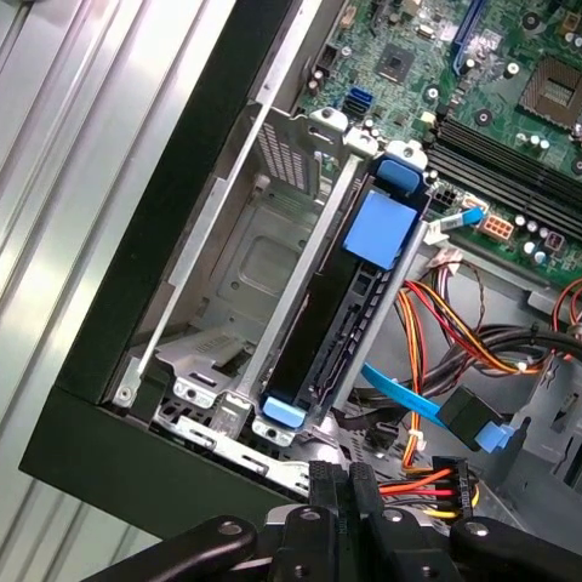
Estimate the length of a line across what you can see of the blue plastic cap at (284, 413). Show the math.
True span ≈ 1.7 cm
Edges: (263, 405), (303, 421)
Apparent span = sqrt((303 - 263)^2 + (421 - 405)^2) = 43 px
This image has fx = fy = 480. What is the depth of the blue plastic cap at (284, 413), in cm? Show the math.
Depth = focal length * true span / apparent span = 480 * 1.7 / 43 = 19.0 cm
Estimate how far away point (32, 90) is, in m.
0.351
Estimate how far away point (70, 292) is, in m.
0.355
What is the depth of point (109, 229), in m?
0.354
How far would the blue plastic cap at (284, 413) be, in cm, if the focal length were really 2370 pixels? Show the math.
Depth = focal length * true span / apparent span = 2370 * 1.7 / 43 = 93.7 cm
